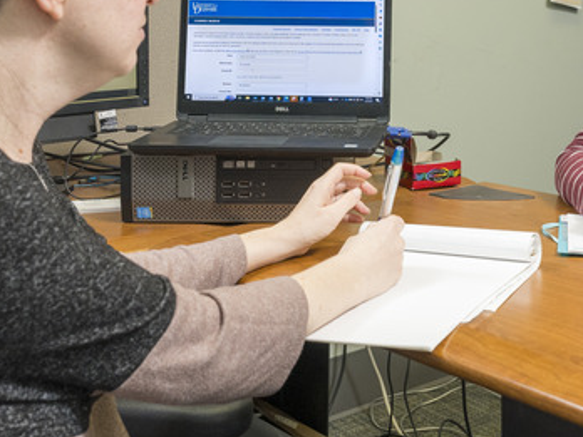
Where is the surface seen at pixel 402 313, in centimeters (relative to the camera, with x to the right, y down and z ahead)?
(12, 10, 109)

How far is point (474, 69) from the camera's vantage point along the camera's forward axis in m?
2.72

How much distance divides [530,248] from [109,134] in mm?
1057

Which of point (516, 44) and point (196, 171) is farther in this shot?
point (516, 44)

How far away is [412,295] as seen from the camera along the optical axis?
1.16 meters

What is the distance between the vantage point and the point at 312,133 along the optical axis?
1.68 metres

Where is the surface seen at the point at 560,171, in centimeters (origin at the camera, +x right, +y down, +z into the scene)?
(43, -7, 164)

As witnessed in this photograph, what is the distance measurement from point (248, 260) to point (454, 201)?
0.58 m

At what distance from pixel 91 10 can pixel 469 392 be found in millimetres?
2096

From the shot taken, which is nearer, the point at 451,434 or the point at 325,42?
the point at 325,42

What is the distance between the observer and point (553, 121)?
9.64ft

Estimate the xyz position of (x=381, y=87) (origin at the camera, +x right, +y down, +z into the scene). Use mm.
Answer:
(153, -224, 1794)

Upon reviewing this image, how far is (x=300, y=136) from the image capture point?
1629 mm

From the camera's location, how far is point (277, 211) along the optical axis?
1562mm

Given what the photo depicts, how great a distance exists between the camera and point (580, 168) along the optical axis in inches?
61.5

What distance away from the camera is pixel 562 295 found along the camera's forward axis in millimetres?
1156

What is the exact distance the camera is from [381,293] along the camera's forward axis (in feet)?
3.78

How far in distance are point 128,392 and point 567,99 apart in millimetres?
2347

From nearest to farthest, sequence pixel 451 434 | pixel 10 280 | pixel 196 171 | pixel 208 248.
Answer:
pixel 10 280 < pixel 208 248 < pixel 196 171 < pixel 451 434

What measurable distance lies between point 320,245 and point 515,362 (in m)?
0.50

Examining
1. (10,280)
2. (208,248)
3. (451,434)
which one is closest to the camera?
(10,280)

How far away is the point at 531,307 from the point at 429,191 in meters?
0.75

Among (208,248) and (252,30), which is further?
(252,30)
